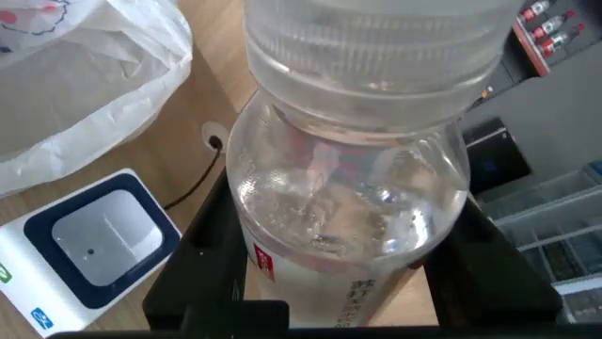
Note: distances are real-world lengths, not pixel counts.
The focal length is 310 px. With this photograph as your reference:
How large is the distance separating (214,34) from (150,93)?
263 mm

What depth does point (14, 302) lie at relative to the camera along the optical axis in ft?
0.788

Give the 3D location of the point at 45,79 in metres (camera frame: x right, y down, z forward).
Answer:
(-0.260, -0.090, 0.312)

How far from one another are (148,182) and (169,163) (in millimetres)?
46

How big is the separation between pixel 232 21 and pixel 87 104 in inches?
10.59

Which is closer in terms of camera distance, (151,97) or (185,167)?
(151,97)

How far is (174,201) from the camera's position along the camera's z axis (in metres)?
0.390

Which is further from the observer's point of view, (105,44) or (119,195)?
(105,44)

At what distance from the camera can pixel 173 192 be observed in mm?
397

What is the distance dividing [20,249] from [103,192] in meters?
0.071

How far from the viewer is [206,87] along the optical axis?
53.2cm

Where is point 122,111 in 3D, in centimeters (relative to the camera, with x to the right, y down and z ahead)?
(-17.1, -5.4, 29.4)

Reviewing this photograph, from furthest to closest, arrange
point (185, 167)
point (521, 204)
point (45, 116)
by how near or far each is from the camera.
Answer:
point (521, 204) > point (185, 167) > point (45, 116)

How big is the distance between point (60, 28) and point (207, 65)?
238mm

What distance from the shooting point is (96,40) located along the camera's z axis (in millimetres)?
356

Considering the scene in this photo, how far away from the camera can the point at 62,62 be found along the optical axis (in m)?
0.329

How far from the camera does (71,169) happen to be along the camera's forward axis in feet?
0.840

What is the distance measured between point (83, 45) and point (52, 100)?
3.18 inches

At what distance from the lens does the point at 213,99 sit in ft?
1.763

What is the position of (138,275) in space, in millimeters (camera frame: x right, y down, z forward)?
(-142, 94, 268)

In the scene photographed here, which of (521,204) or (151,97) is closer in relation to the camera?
(151,97)

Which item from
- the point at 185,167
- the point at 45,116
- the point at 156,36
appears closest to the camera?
the point at 45,116

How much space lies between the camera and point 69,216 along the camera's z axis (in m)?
0.250
